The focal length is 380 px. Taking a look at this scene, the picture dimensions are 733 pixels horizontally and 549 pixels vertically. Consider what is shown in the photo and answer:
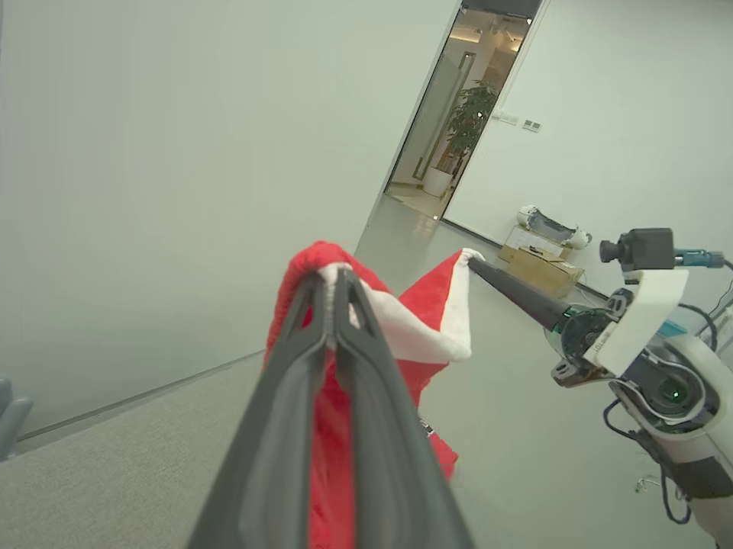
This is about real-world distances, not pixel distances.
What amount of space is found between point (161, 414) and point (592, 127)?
12.994 ft

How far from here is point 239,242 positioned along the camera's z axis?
0.84 metres

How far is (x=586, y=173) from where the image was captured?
11.406 ft

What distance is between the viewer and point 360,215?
1.20 m

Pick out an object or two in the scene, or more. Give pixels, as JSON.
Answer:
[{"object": "open doorway", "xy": [454, 130]}]

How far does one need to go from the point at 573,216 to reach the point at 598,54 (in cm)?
138.3

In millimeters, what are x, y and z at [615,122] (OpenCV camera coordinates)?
(2095, -1290, 3311)

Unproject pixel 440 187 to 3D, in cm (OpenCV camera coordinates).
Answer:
(86.6, -103.3, 448.3)

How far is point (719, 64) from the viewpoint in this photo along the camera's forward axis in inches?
115.07

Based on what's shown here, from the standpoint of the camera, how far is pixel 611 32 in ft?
10.55

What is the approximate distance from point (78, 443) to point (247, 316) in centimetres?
61.1

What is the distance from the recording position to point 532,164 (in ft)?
12.06

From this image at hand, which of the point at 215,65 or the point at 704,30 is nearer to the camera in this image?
the point at 215,65

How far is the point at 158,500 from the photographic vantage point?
380 mm

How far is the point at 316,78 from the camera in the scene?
30.56 inches

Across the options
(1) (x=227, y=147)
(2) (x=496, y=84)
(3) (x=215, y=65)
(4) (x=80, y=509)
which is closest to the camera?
(4) (x=80, y=509)

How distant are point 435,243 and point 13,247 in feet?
10.57

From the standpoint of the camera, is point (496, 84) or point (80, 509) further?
point (496, 84)
